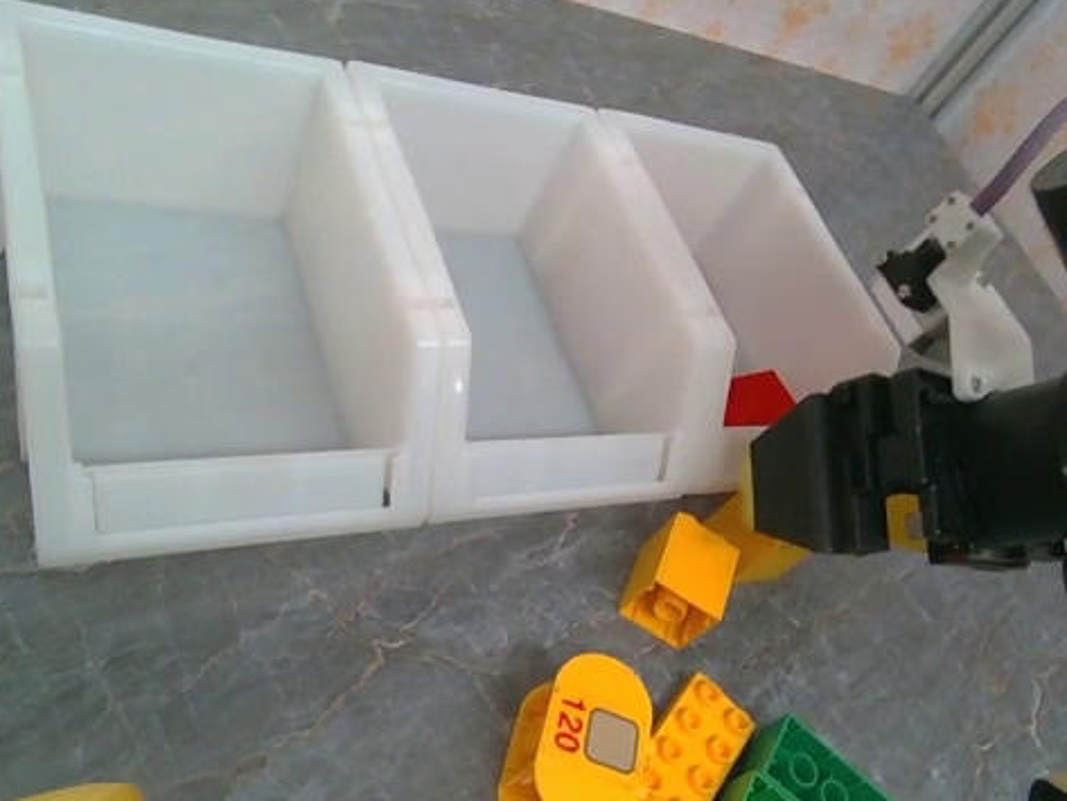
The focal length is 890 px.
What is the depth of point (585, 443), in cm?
34.4
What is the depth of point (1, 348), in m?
0.307
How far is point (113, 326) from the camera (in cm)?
32.8
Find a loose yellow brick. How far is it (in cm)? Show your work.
Position in the image: (677, 578)
Edges: (651, 632), (714, 533)
Size in the image = sqrt((714 - 651)^2 + (632 - 533)^2) = 117 px
Actual size: about 4.9 cm
Depth = focal length * actual size / size in the image = 890 * 4.9 / 117 = 37.3 cm
